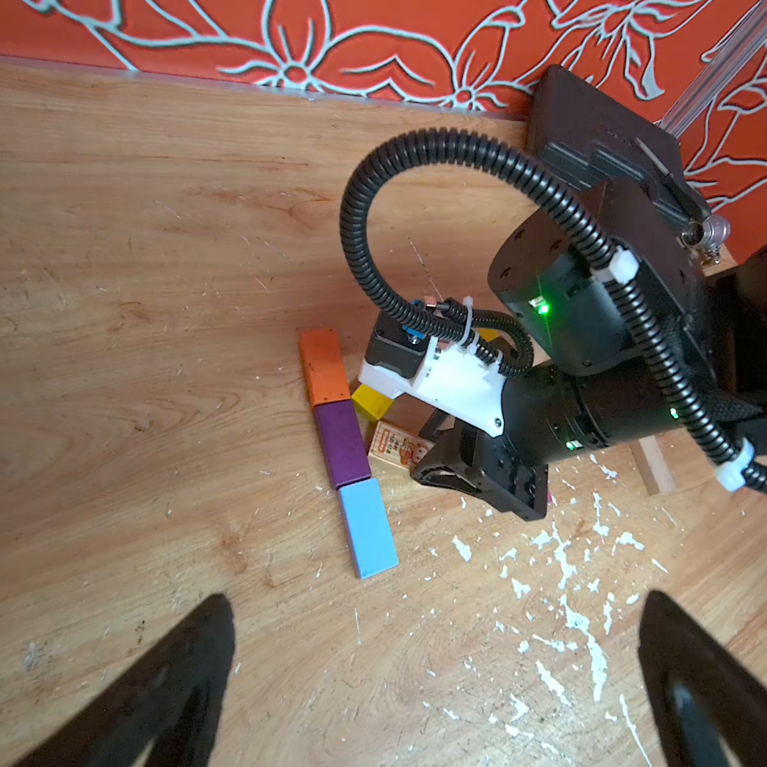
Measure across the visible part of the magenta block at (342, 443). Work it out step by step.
Actual size: about 6.0 cm
Edges: (332, 403), (353, 483)
Apparent size = sqrt((353 - 332)^2 + (483 - 403)^2) = 83 px
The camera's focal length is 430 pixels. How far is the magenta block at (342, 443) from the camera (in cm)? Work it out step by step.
Distance = focal length * actual size / apparent size = 430 * 6.0 / 83 = 31.1 cm
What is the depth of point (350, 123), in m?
0.495
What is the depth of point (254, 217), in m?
0.396
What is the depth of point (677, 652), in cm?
8.2
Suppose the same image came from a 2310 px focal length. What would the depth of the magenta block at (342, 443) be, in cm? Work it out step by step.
Distance = focal length * actual size / apparent size = 2310 * 6.0 / 83 = 167.0 cm
